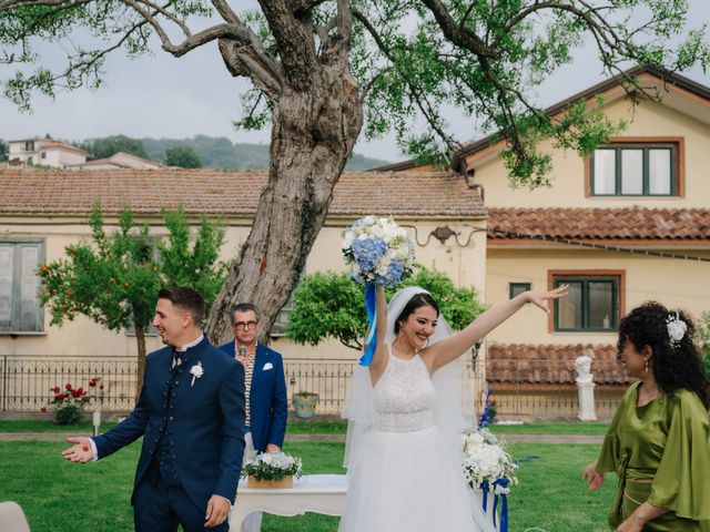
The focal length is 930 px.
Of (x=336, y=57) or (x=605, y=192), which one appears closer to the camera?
(x=336, y=57)

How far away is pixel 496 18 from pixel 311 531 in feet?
21.9

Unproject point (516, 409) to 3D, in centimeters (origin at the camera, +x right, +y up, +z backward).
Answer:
(362, -322, -2086)

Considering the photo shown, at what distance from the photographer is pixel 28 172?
22375 mm

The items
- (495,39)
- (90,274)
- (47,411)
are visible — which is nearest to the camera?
(495,39)

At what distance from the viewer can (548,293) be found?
5.94 meters

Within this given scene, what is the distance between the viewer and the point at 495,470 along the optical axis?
691cm

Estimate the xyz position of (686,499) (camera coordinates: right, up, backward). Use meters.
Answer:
(1.73, -1.22, -4.85)

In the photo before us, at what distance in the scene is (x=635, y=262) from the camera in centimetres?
2200

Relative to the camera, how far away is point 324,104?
8.82m

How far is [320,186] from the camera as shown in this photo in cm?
897

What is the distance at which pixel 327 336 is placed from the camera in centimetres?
1784

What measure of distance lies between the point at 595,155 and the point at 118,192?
11417mm

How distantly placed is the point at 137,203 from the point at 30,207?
2354 mm

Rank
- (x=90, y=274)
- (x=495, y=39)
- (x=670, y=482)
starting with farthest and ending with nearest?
1. (x=90, y=274)
2. (x=495, y=39)
3. (x=670, y=482)

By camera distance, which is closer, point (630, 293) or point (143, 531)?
point (143, 531)

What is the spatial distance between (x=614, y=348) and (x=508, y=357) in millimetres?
2491

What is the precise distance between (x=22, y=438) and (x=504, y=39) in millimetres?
10408

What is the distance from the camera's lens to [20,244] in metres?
21.0

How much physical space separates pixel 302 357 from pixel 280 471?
13621 mm

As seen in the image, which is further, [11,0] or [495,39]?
[495,39]

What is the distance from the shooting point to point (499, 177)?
22469 mm

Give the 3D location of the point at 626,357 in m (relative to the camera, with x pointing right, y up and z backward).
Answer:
(1.55, -0.52, -5.30)
